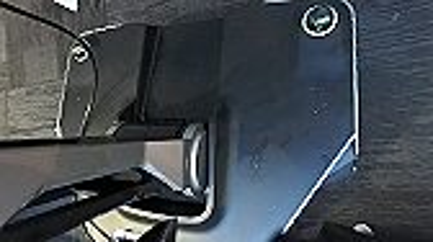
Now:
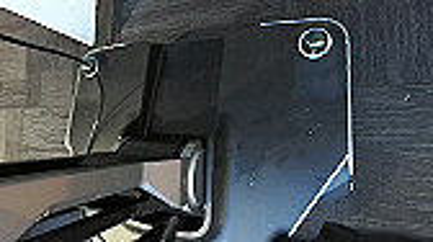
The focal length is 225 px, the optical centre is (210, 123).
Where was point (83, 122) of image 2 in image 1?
[75, 108]
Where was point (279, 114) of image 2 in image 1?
[283, 94]
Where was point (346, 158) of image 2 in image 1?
[352, 138]
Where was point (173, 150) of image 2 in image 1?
[173, 133]
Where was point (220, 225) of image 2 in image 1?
[222, 209]
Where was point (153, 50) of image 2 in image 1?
[148, 31]
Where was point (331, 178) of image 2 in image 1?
[336, 159]
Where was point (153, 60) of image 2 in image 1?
[149, 42]
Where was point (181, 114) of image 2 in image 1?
[180, 98]
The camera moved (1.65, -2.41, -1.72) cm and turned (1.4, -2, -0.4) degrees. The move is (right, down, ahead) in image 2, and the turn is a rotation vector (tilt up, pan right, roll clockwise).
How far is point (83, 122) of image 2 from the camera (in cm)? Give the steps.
In image 1: (75, 108)
Lens distortion: small
With the camera's turn undone = (75, 108) rotated by (-1.4, 2, 0.4) degrees = (86, 113)
Shift in y = 113 − 122 = -9 px, too small to triangulate
Depth ≈ 58.2 cm
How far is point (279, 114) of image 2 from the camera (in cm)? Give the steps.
In image 1: (283, 94)
Lens distortion: small
With the camera's turn undone = (283, 94) rotated by (-1.4, 2, 0.4) degrees = (292, 100)
Shift in y = 100 − 114 = -14 px
Pixels from centre = 100 − 123 = -23 px
Depth = (focal length × move down − pixels from centre × move ahead) ÷ shift = (225 × (-2.41) − (-23) × (-1.72)) ÷ (-14) = (-542.25 − 39.56) ÷ (-14) = -581.81 ÷ (-14) = 41.6 cm
